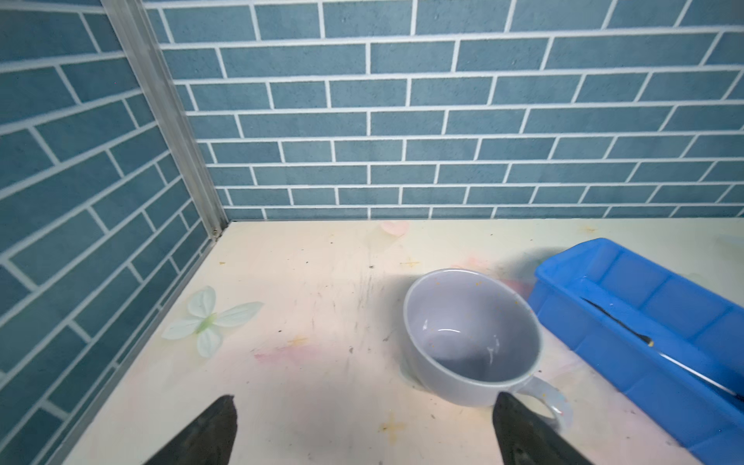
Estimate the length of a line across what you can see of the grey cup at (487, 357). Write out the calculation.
True span ≈ 10.3 cm
Edge pixels: (475, 406), (507, 286)
Span in the image = sqrt((507 - 475)^2 + (406 - 286)^2) = 124 px
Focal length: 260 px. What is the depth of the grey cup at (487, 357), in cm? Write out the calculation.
Depth = focal length * true span / span in the image = 260 * 10.3 / 124 = 21.6 cm
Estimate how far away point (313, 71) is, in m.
0.392
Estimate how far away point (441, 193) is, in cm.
49.6
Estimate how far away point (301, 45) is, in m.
0.375
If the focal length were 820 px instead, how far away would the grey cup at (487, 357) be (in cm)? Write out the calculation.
Depth = focal length * true span / span in the image = 820 * 10.3 / 124 = 68.1 cm
